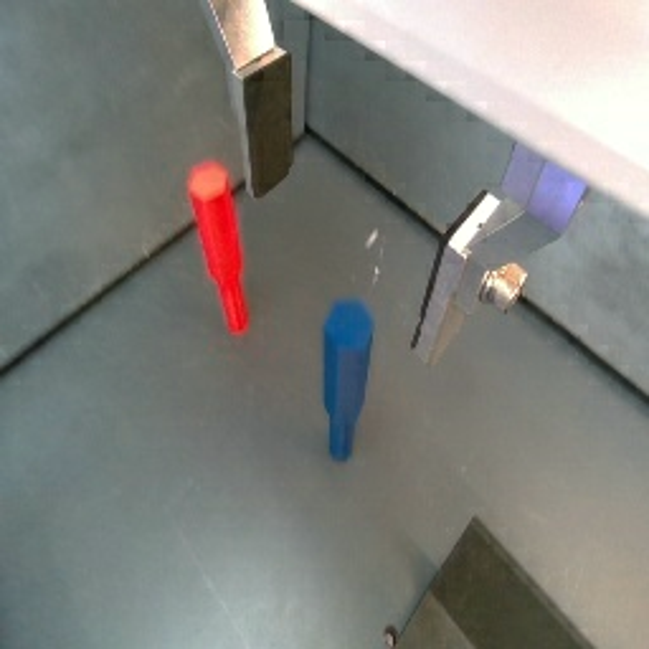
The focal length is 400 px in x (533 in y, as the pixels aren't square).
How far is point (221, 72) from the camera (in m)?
0.348
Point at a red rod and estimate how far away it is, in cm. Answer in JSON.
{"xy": [219, 247], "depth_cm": 23.6}
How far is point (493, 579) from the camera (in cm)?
19.2
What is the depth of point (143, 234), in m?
0.321
